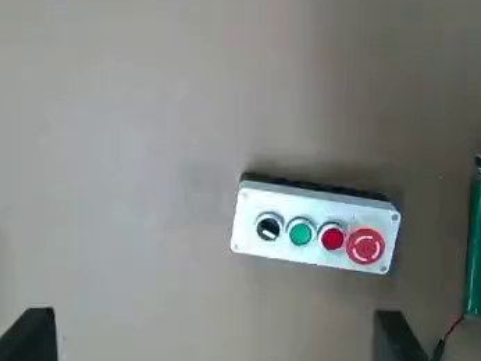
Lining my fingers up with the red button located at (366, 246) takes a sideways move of twelve centimetres right.
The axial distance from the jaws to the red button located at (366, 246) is thirty-eight centimetres.
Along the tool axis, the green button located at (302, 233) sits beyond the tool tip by thirty-nine centimetres.
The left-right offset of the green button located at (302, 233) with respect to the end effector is six centimetres right.
